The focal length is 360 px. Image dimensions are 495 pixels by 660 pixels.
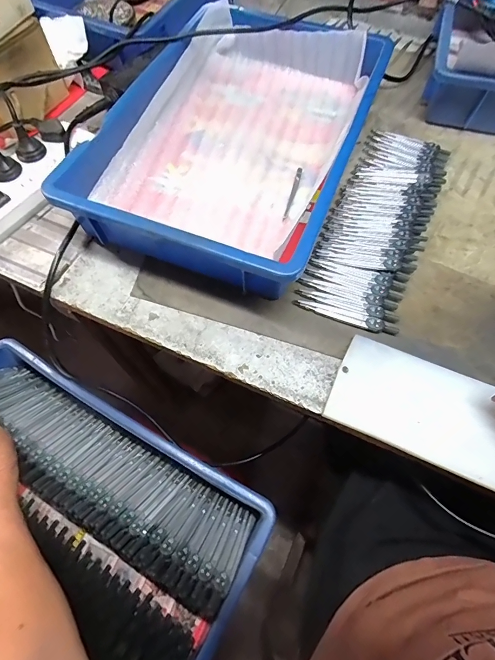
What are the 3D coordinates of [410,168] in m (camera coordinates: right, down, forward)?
(0.215, -0.213, 0.472)

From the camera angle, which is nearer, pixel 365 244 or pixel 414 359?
pixel 414 359

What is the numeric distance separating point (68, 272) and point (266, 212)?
0.247 metres

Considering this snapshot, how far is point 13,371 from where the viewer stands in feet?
1.605

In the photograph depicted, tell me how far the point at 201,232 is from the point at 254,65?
0.332 meters

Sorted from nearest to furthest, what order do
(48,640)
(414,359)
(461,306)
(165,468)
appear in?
(48,640), (414,359), (461,306), (165,468)

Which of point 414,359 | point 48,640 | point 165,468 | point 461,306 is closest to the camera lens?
point 48,640

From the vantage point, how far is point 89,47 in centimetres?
53.6

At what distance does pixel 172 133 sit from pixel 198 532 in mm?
508

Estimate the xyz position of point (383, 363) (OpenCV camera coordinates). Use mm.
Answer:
(137, 34, 362)

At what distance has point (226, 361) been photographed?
368mm

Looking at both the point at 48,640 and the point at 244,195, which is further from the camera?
the point at 244,195

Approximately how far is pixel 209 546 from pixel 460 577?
0.236 meters

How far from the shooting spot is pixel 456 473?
31.5 centimetres

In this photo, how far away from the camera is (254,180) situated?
452 mm

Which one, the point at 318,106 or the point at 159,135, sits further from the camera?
the point at 318,106

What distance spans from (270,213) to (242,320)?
0.146 metres

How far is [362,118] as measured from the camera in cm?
40.3

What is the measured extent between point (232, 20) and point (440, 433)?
61.8 centimetres

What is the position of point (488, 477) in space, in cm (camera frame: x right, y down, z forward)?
(20.5, 12.6, 30.9)

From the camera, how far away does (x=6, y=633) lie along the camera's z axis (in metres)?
0.223

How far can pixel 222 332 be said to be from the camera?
15.11 inches

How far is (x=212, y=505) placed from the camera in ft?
1.369
